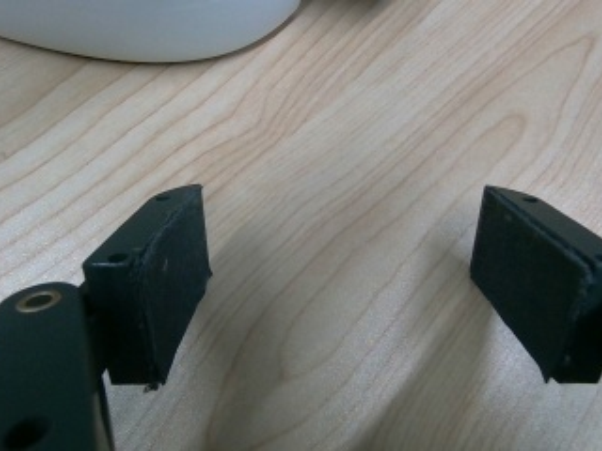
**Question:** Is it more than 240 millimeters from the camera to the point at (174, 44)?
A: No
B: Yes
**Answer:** A

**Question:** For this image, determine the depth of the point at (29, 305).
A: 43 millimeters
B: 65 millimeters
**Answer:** B

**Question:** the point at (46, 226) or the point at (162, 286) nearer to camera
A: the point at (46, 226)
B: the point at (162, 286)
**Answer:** B

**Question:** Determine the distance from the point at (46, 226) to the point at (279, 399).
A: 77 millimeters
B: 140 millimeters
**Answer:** A

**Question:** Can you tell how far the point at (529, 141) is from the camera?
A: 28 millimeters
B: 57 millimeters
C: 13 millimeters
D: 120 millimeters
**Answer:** D

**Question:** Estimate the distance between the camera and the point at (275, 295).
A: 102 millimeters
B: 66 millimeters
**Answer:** A

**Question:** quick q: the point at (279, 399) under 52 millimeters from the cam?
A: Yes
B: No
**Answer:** B

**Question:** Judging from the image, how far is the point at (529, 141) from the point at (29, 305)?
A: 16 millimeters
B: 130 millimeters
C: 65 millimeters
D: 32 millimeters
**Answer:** B

